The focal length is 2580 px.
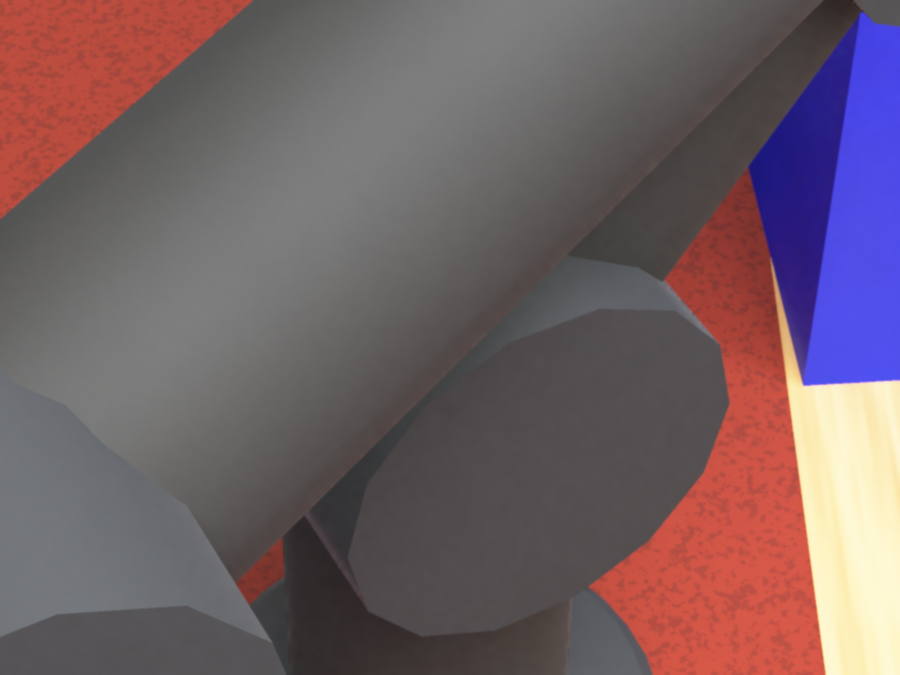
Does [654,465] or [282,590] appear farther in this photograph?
[282,590]

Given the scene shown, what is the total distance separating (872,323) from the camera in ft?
2.643

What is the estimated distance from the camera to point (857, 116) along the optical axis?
0.743 metres

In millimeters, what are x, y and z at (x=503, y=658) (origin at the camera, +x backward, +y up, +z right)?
(-628, -78, 13)

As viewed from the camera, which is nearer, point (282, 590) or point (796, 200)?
point (282, 590)

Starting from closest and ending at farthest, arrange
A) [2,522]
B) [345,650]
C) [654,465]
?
1. [2,522]
2. [654,465]
3. [345,650]

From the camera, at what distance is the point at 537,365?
532mm

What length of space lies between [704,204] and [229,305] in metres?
0.167

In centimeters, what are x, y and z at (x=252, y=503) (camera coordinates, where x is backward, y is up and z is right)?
(-42.2, -2.7, -3.2)

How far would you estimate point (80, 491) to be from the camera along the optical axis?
0.386 meters

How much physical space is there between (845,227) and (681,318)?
9.48 inches

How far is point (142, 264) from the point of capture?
0.413 metres

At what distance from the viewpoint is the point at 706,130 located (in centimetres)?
53.5

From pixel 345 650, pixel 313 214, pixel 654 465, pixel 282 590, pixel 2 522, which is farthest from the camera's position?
pixel 282 590

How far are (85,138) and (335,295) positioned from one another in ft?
1.633

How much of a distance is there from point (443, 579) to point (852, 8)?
5.94 inches

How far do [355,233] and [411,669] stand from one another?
0.220m

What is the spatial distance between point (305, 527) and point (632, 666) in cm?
13.3

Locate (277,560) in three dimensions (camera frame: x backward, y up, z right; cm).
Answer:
(-77.2, -6.7, -5.1)

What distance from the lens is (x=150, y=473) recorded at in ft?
1.332

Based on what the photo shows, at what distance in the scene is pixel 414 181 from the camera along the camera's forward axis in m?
0.431

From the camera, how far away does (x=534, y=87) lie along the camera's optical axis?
0.443 meters
